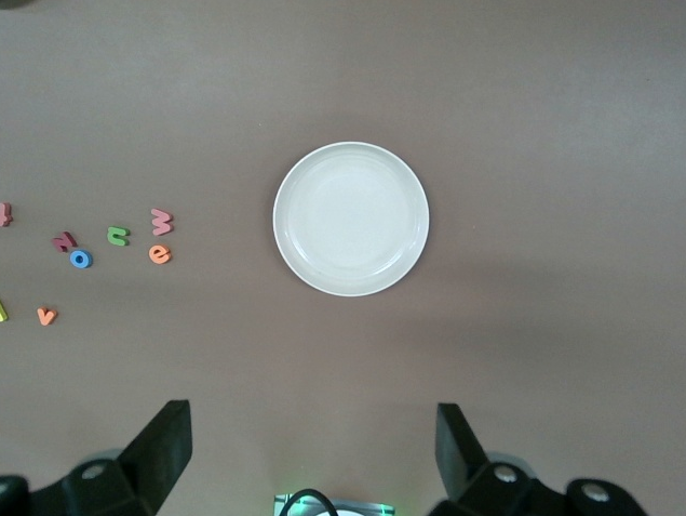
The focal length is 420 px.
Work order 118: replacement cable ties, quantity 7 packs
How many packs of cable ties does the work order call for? The work order calls for 7 packs.
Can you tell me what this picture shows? A robot's view looks down on a plain grey-brown surface with a round white plate in the middle, several small colorful letters to the left, and dark gripper parts along the bottom edge.
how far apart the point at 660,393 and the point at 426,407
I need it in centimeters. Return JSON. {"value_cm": 34.5}
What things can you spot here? White plate, colorful letters, black gripper parts, dark cable
